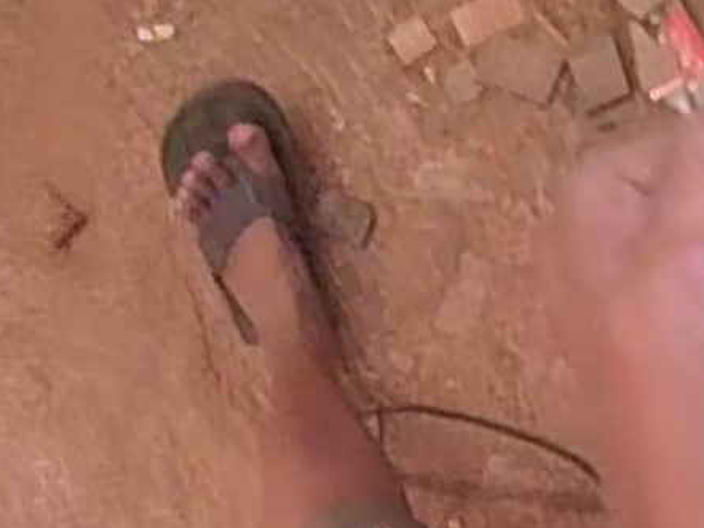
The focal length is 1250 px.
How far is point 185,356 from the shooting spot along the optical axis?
3.885 feet

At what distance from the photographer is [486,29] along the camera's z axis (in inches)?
46.07

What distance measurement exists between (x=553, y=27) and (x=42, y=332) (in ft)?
1.782

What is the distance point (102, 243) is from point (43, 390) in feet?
0.493

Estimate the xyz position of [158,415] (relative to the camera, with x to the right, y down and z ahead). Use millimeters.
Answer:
(-183, 144, 1171)

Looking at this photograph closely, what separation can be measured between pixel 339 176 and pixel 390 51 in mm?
123

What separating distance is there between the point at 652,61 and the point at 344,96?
0.909 ft

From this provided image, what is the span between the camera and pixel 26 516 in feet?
3.932

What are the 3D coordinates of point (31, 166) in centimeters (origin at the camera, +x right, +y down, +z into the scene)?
(-30.2, -9.1, 117.6)

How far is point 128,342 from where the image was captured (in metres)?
1.160

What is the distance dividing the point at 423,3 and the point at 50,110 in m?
0.361

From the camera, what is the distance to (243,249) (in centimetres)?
108.6

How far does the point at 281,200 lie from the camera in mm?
1078

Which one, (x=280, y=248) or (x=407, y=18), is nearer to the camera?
(x=280, y=248)

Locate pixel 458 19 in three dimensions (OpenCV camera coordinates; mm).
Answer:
(96, -221, 1175)

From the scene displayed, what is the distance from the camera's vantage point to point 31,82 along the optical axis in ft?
3.877

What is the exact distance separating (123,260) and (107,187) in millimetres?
71

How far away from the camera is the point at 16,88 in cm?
118.1

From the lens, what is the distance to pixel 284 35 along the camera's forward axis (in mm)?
1195
